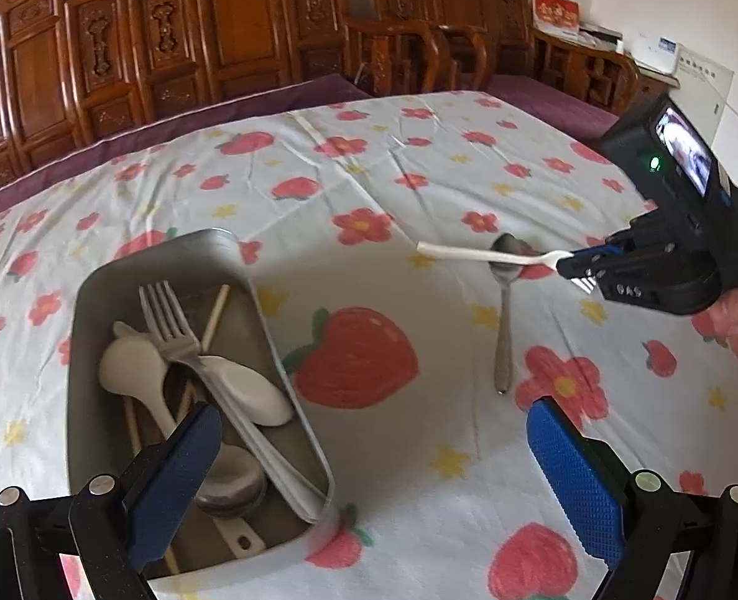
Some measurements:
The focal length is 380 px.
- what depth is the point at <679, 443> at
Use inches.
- 7.1 inches
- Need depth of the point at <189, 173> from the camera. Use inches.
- 16.7 inches
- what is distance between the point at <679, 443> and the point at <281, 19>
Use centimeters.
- 133.2 centimeters
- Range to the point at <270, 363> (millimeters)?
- 236 millimeters
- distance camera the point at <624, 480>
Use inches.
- 2.5 inches
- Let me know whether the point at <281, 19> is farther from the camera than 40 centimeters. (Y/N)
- Y
